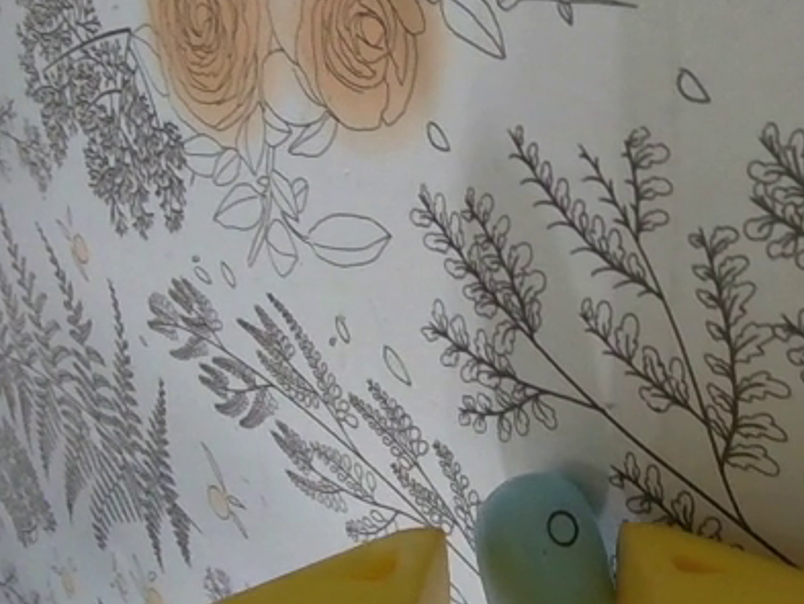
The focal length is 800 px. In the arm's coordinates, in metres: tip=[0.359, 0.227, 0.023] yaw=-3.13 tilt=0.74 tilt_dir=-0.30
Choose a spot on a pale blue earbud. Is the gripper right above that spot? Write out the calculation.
Pale blue earbud: pixel (549, 564)
Where the gripper would land: (533, 564)
Gap right in the picture ~ 0.002 m
Gap up in the picture ~ 0.000 m
Picture right, in the arm's axes = (cos(yaw), sin(yaw)) = (cos(-3.13), sin(-3.13)) = (-1.000, -0.012)
Picture up, in the arm's axes = (-sin(yaw), cos(yaw)) = (0.012, -1.000)
Move = gap right * picture right + gap up * picture up = 0.002 * (-1.000, -0.012) + 0.000 * (0.012, -1.000) = (-0.002, 0.000) m
Target = tip + move = (0.359, 0.227) + (-0.002, 0.000) = (0.357, 0.227) m
Length of the move = sqrt((-0.002)**2 + 0.000**2) = 0.002 m
Lined up (within 0.02 m)? 0.002 < 0.02, so yes
